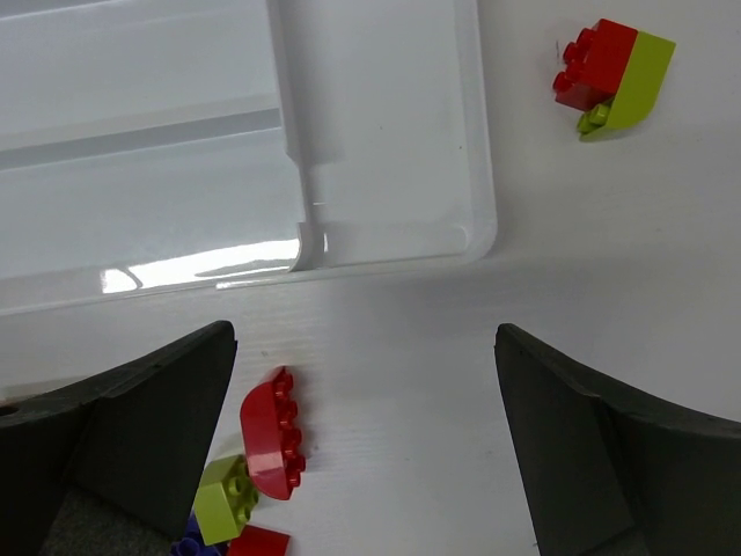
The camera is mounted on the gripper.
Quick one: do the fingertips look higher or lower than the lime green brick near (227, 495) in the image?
The fingertips are higher in the image.

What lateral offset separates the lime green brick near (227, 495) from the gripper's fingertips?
About 2.9 in to the left.

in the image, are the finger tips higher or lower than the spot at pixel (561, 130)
In the image, the finger tips appear lower than the spot at pixel (561, 130).

